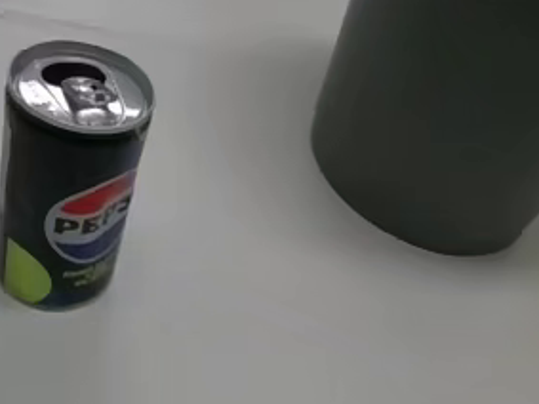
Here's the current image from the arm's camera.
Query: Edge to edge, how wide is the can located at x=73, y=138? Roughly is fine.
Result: 50 mm
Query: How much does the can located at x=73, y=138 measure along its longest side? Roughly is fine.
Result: 113 mm
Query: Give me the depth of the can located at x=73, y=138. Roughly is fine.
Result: 260 mm
